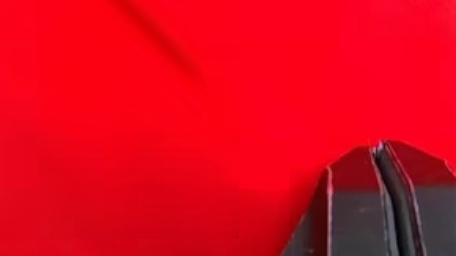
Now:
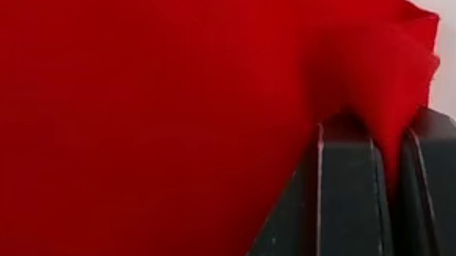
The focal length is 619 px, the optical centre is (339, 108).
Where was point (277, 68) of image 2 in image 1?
out of view
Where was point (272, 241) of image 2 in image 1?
on the gripper
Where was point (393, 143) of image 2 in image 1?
on the gripper
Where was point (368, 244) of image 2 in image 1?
on the gripper
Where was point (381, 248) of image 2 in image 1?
on the gripper
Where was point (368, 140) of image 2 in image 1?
on the gripper
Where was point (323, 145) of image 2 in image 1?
on the gripper
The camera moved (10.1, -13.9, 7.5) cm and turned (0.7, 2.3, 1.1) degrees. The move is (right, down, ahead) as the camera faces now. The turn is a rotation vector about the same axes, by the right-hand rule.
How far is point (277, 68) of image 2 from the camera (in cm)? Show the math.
Same point in image 1: out of view, so can't triangulate
Estimated depth ≈ 10.5 cm
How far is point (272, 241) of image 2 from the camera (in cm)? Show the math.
Same point in image 1: it moves with the camera, so can't triangulate
Estimated depth ≈ 6.3 cm
